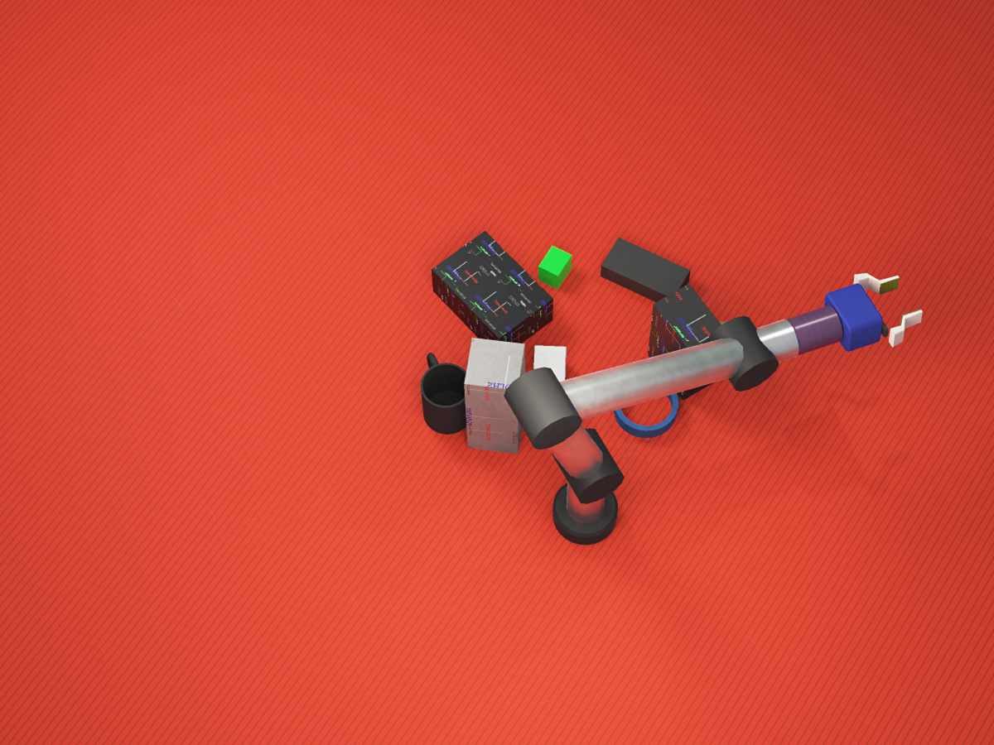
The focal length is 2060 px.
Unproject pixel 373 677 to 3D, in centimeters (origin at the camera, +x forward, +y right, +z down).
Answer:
(276.4, -16.6, 41.0)

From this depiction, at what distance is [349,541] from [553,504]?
0.288 metres

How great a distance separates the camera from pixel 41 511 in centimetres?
288.5

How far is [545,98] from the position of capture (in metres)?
3.205

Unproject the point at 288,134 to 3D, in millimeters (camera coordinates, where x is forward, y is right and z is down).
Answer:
(3179, -322, -368)

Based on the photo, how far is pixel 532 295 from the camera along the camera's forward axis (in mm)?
2965

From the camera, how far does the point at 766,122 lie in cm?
317.9

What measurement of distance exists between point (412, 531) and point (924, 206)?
0.928 metres

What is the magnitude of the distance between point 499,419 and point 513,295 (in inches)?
8.78

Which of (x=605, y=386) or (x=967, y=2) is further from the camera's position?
(x=967, y=2)

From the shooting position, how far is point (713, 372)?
2.670 metres

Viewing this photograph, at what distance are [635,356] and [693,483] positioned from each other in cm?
21.7

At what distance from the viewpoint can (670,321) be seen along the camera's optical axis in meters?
2.842

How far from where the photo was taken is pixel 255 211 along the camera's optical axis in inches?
122.59

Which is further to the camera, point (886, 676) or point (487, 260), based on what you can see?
point (487, 260)

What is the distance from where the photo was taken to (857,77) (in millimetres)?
3217
